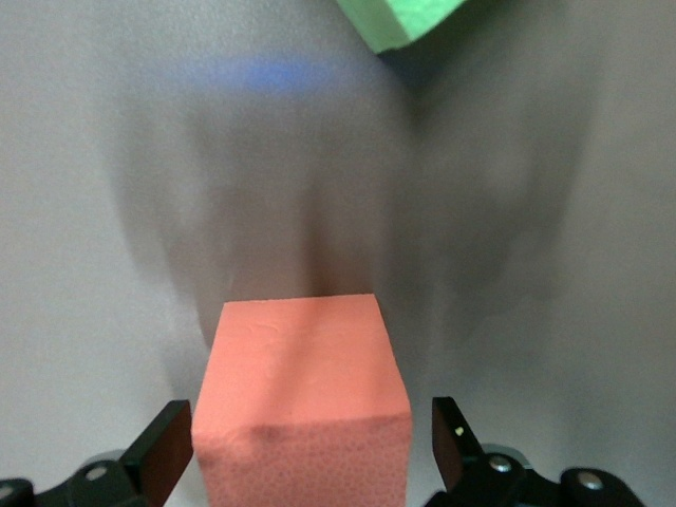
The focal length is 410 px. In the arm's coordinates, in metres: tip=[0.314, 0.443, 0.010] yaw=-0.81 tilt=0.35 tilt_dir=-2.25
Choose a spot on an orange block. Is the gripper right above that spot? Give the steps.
Orange block: pixel (301, 423)
Where the gripper would land: (313, 379)
Offset right in the image: about -0.001 m
Offset up in the image: about 0.041 m, ignoring height (the point only appears below the landing spot because of the viewpoint)
Image right, in the arm's axes = (cos(yaw), sin(yaw)) = (cos(-0.81), sin(-0.81)) = (0.689, -0.724)
Image up, in the arm's axes = (-sin(yaw), cos(yaw)) = (0.724, 0.689)
Move = offset right * image right + offset up * image up = -0.001 * (0.689, -0.724) + 0.041 * (0.724, 0.689) = (0.029, 0.029) m
New position = tip + move = (0.314, 0.443) + (0.029, 0.029) = (0.343, 0.472) m
Length of the move = sqrt(0.029^2 + 0.029^2) = 0.041 m
Lined up (within 0.02 m)? 0.041 >= 0.02, so no
